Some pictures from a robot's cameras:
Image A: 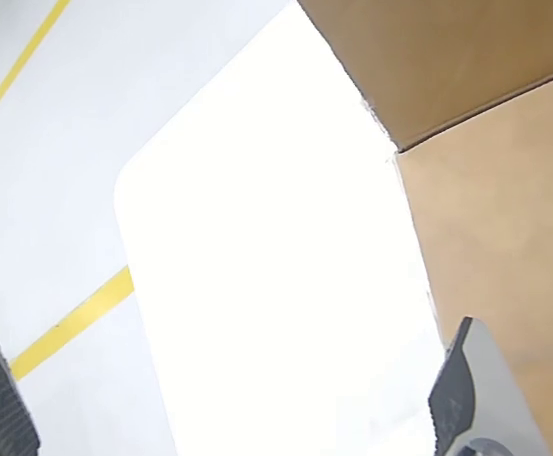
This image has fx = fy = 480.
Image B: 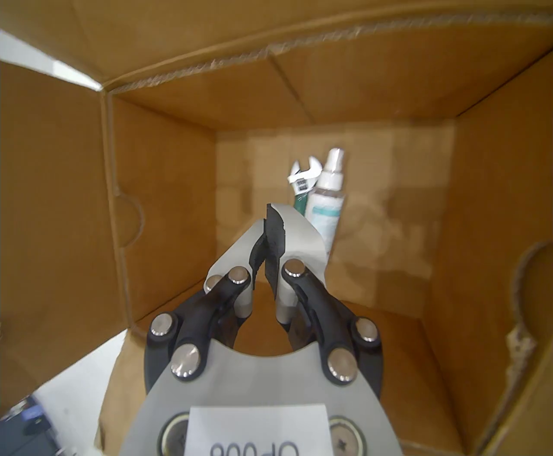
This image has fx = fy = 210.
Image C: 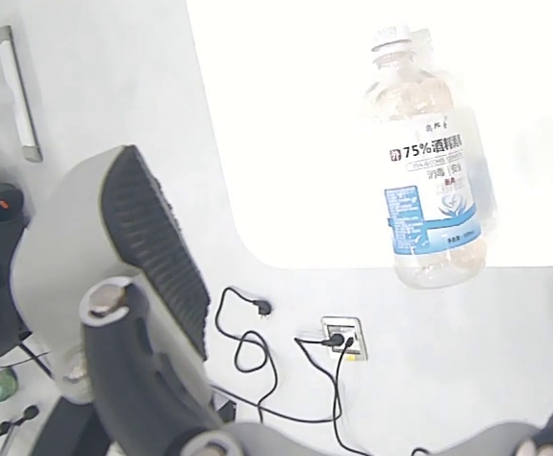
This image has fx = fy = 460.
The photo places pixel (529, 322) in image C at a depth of 91 centimetres.
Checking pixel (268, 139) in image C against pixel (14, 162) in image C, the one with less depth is pixel (268, 139) in image C.
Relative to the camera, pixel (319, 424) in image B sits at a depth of 5 centimetres.
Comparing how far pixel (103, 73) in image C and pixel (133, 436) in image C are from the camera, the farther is pixel (103, 73) in image C.
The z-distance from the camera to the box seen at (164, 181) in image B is 24 centimetres.
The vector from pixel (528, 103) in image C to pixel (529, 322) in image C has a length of 78 centimetres.
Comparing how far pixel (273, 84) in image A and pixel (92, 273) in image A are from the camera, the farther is pixel (92, 273) in image A.
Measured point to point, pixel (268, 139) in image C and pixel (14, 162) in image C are 182 centimetres apart.
